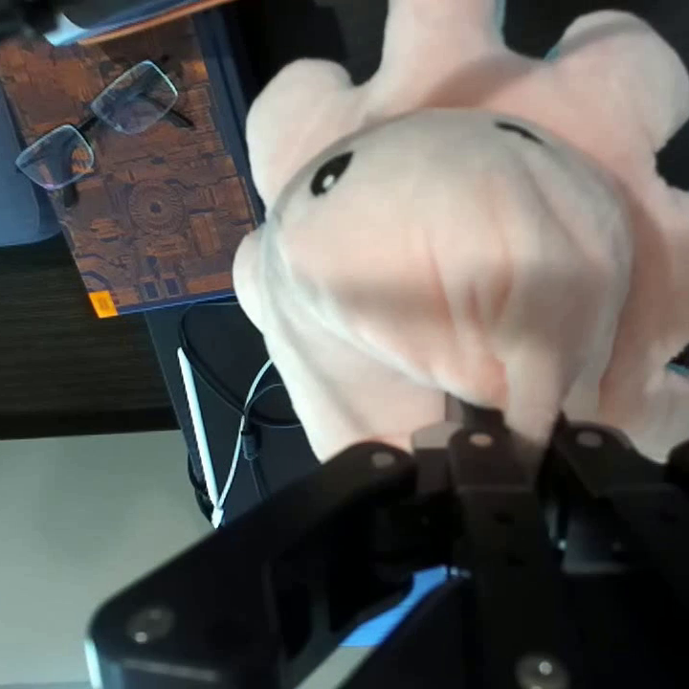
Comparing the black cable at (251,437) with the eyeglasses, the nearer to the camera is the eyeglasses.
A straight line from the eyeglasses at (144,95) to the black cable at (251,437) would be eleven inches long.
